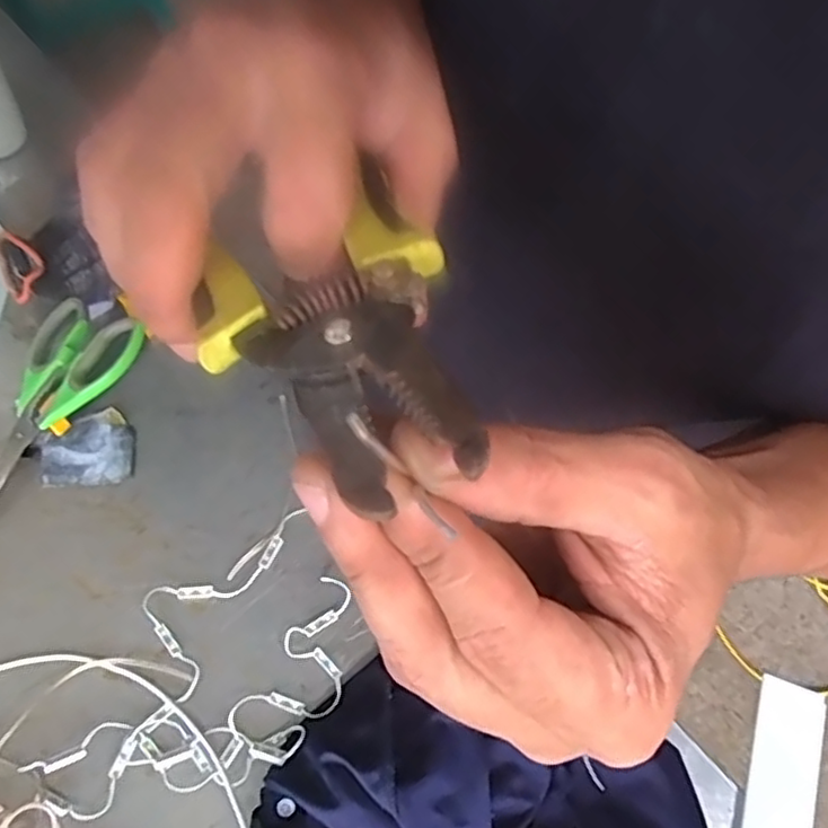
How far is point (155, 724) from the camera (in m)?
0.50
